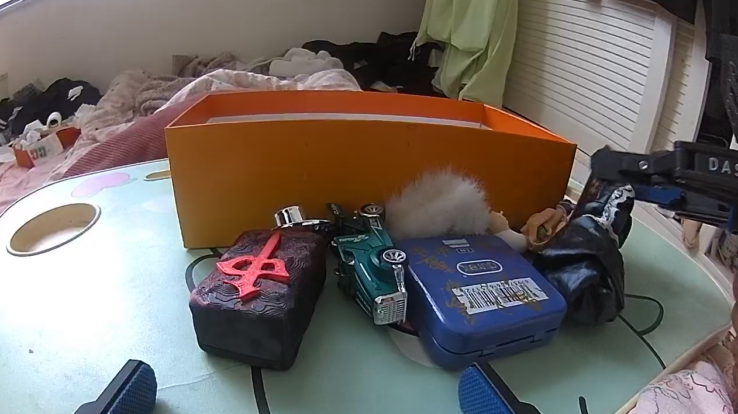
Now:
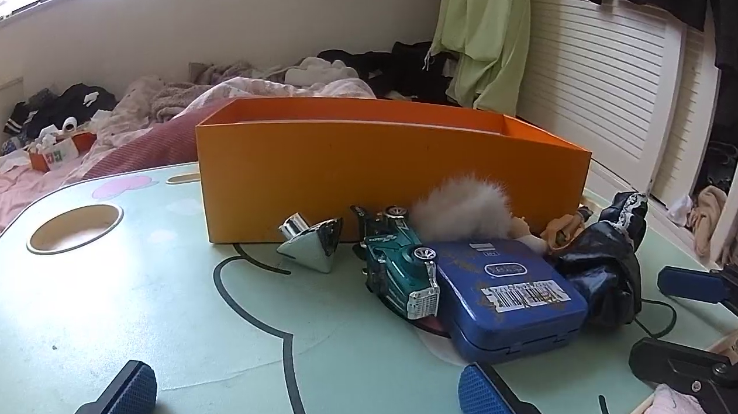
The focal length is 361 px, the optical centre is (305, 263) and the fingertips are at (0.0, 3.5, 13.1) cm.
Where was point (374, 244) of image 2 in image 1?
[344, 245]
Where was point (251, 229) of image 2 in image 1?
[223, 230]
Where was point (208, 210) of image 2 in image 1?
[180, 211]
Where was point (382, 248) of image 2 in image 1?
[352, 249]
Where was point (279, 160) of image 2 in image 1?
[249, 161]
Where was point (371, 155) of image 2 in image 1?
[344, 154]
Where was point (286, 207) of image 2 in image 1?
[262, 205]
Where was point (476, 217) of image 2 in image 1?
[450, 214]
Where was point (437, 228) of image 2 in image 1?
[409, 226]
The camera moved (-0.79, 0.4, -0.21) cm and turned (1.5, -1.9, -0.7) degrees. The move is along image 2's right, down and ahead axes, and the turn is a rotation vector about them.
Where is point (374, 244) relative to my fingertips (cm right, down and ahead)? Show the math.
In image 1: (344, 245)
Lens distortion: small
With the camera's turn undone = (344, 245) rotated by (-1.5, 1.9, 0.7) degrees = (356, 255)
Parallax in x = 356 − 374 = -18 px
Pixels from centre = 356 − 305 = 51 px
Depth = (focal length × move right − pixels from centre × move ahead) ÷ parallax = (361 × (-0.79) − 51 × (-0.21)) ÷ (-18) = (-285.19 − (-10.71)) ÷ (-18) = -274.48 ÷ (-18) = 15.2 cm
Right of the camera = (x − centre x) × depth ÷ focal length = (374 − 305) × 15.2 ÷ 361 = 2.9 cm
Down from the camera = (y − centre y) × depth ÷ focal length = (244 − 263) × 15.2 ÷ 361 = -0.8 cm
From the fingertips = (right, down, depth) − fingertips = (2.9, -0.8, 15.2) − (0.0, 3.5, 13.1) = (2.9, -4.3, 2.1) cm
Between the fingers? no
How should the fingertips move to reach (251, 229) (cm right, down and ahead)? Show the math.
In image 1: (223, 230)
Lens distortion: too large to triangulate
Estimated depth ≈ 18.9 cm
Right of the camera = (x − centre x) × depth ÷ focal length = (251 − 305) × 18.9 ÷ 361 = -2.8 cm
Down from the camera = (y − centre y) × depth ÷ focal length = (229 − 263) × 18.9 ÷ 361 = -1.8 cm
From the fingertips = (right, down, depth) − fingertips = (-2.8, -1.8, 18.9) − (0.0, 3.5, 13.1) = (-2.8, -5.3, 5.8) cm
Between the fingers? no
